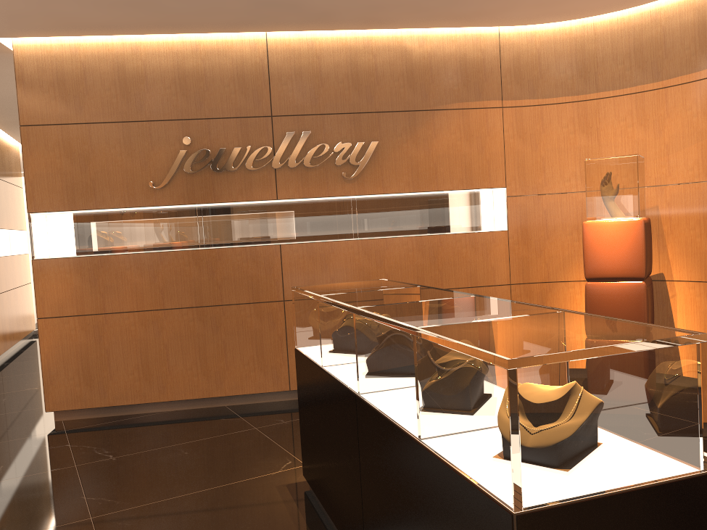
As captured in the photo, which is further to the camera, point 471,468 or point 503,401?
point 471,468

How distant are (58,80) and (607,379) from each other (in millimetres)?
5393

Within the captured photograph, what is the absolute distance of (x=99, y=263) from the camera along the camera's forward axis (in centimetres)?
566

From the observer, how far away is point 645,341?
1638mm

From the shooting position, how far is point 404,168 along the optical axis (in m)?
5.93

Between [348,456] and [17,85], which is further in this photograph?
[17,85]

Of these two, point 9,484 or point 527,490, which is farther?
point 9,484

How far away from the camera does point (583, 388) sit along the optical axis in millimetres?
1587

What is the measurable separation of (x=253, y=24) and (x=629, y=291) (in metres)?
3.76

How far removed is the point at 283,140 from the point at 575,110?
2.71 meters

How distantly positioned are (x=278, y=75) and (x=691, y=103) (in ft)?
11.5

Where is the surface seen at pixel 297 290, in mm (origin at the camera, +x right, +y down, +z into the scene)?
(-325, 148, 3743)

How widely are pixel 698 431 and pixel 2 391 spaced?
23.8 ft

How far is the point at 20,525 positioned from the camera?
3.63m

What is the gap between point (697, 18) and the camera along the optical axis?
5.23 meters

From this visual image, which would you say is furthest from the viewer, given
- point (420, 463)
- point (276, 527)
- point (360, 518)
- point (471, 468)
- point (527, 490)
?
point (276, 527)

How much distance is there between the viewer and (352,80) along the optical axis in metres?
5.83

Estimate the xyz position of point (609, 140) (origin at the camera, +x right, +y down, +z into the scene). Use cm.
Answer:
(233, -113, 583)

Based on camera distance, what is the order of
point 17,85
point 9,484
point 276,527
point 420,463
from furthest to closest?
point 17,85 > point 9,484 > point 276,527 > point 420,463

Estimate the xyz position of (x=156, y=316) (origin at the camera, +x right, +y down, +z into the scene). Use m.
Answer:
(-1.75, 0.46, 5.74)

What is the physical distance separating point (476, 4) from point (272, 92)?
6.22ft

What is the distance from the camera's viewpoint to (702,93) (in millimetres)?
5248

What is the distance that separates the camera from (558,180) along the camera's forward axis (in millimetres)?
6018
